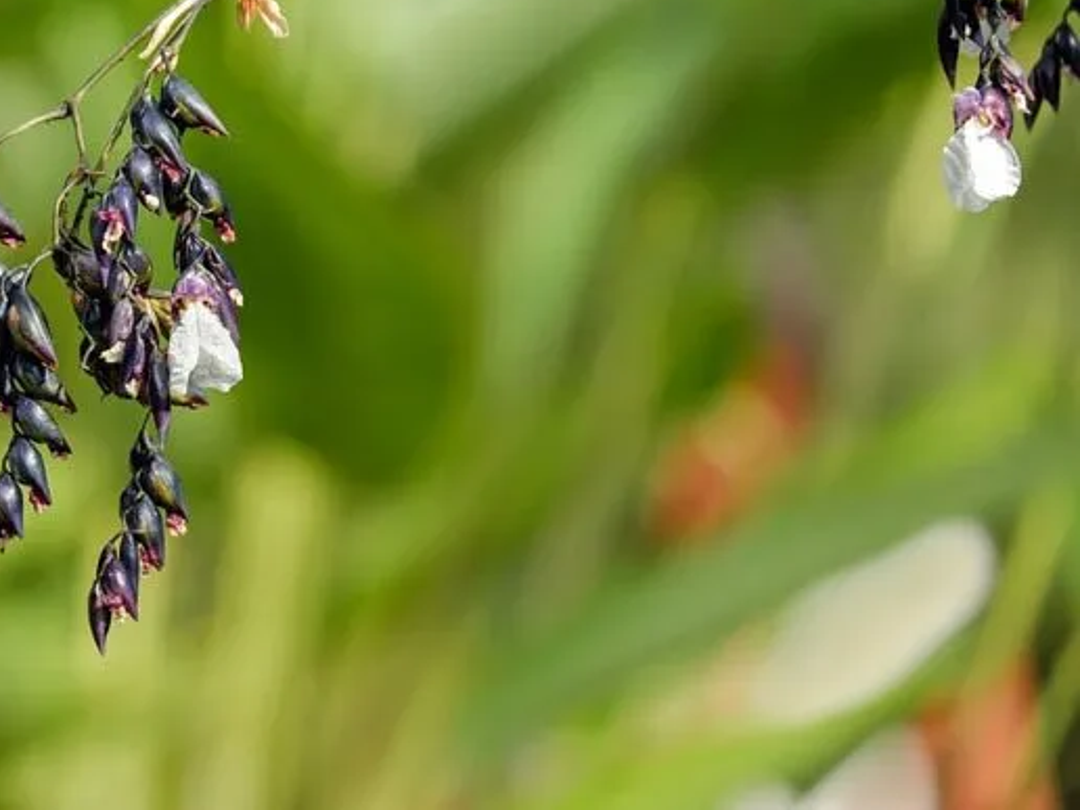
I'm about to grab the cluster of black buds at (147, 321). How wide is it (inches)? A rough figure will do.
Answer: 1 in
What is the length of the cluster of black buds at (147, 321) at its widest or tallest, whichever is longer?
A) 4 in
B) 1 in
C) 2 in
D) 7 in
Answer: A) 4 in
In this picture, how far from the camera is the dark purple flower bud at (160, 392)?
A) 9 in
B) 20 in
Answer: B) 20 in
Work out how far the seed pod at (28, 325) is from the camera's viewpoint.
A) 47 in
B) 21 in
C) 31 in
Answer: B) 21 in
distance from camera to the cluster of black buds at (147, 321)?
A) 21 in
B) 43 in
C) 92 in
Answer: A) 21 in
